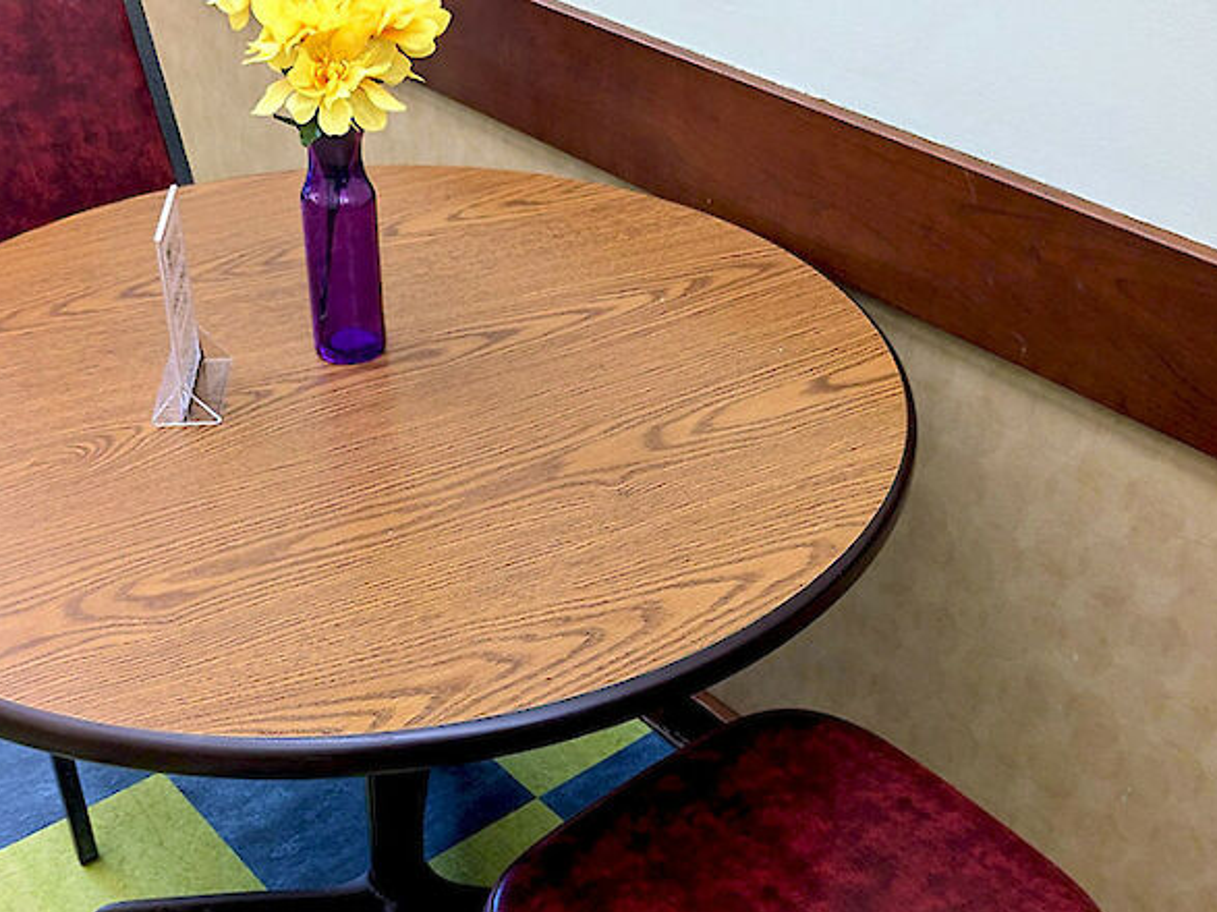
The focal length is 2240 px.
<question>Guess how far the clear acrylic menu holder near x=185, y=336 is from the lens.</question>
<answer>6.3 feet</answer>
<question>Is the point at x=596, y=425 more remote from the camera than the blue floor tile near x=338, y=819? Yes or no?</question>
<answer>no</answer>
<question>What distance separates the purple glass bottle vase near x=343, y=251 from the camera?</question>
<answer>6.4 feet</answer>
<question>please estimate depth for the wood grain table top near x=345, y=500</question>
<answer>5.9 feet</answer>
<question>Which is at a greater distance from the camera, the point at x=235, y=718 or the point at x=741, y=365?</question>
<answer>the point at x=741, y=365</answer>
